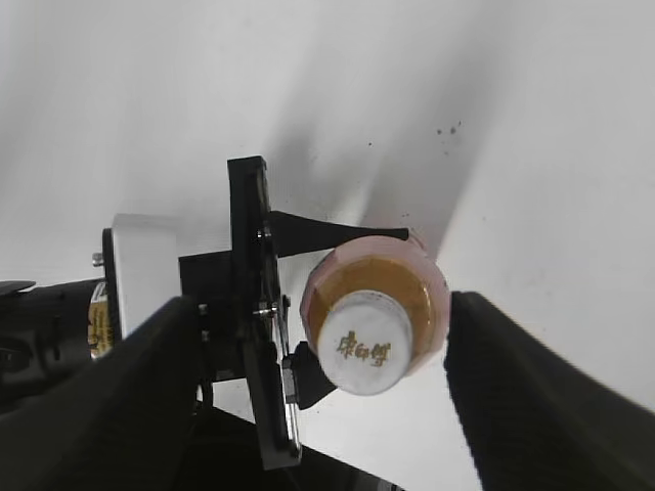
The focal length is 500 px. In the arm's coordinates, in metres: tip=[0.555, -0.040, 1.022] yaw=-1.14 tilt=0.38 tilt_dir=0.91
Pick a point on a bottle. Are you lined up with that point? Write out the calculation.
Bottle: pixel (376, 299)
Going straight down, the gripper lands at: (347, 292)
Offset right in the picture ≈ 0.009 m
Offset up in the picture ≈ -0.002 m
Picture right, in the arm's axes = (cos(yaw), sin(yaw)) = (cos(-1.14), sin(-1.14)) = (0.418, -0.909)
Picture up, in the arm's axes = (-sin(yaw), cos(yaw)) = (0.909, 0.418)
Move = offset right × picture right + offset up × picture up = 0.009 × (0.418, -0.909) + (-0.002) × (0.909, 0.418) = (0.002, -0.009) m
Target = tip + move = (0.555, -0.040) + (0.002, -0.009) = (0.557, -0.049) m
Length of the move = √(0.002² + (-0.009)²) = 0.009 m
Lined up (within 0.02 m)? 0.009 < 0.02, so yes
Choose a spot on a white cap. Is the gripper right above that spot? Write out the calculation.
White cap: pixel (364, 338)
Going straight down, the gripper lands at: (347, 292)
Offset right in the picture ≈ 0.007 m
Offset up in the picture ≈ -0.012 m
Picture right, in the arm's axes = (cos(yaw), sin(yaw)) = (cos(-1.14), sin(-1.14)) = (0.418, -0.909)
Picture up, in the arm's axes = (-sin(yaw), cos(yaw)) = (0.909, 0.418)
Move = offset right × picture right + offset up × picture up = 0.007 × (0.418, -0.909) + (-0.012) × (0.909, 0.418) = (-0.008, -0.011) m
Target = tip + move = (0.555, -0.040) + (-0.008, -0.011) = (0.547, -0.051) m
Length of the move = √((-0.008)² + (-0.011)²) = 0.014 m
Lined up (within 0.02 m)? 0.014 < 0.02, so yes
